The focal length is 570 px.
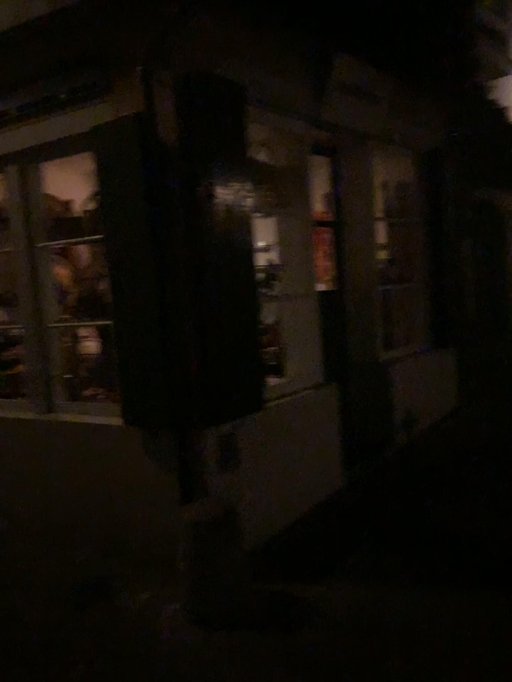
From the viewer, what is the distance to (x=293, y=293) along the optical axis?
4094 millimetres

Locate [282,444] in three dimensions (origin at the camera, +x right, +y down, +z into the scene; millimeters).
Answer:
(178, 712, 3635)

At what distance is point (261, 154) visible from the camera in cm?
386

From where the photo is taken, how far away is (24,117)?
3.11 metres

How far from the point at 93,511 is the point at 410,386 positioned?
8.66ft

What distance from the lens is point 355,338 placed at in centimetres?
452

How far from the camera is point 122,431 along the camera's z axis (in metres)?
3.17

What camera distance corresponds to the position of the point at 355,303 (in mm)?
4508

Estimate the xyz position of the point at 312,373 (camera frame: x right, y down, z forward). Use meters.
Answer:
(0.42, 0.29, 4.14)

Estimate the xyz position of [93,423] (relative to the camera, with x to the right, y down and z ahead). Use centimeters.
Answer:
(-91, 51, 321)

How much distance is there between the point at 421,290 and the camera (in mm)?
4859

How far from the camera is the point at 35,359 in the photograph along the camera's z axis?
3.53 meters

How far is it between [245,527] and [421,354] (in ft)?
7.74

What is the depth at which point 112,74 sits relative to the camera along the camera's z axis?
2.88 meters

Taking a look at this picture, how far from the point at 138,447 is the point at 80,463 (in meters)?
0.43
